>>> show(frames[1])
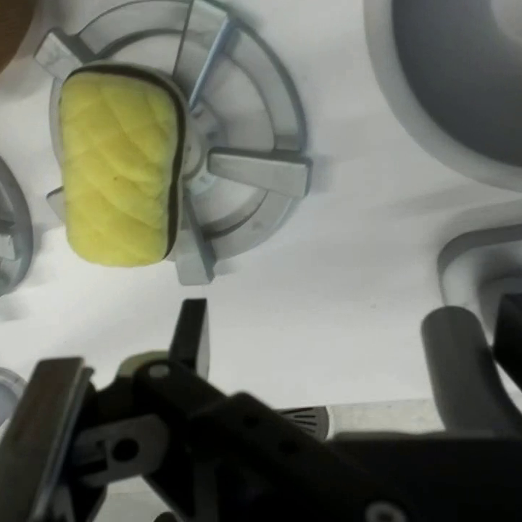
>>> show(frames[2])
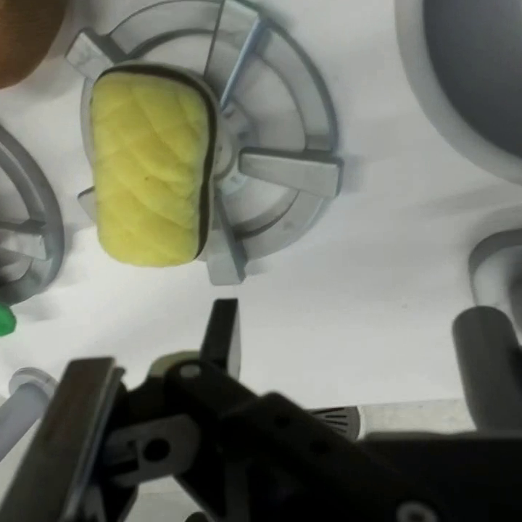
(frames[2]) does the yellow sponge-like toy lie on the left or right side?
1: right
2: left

2

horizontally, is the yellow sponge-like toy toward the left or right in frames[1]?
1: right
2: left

2

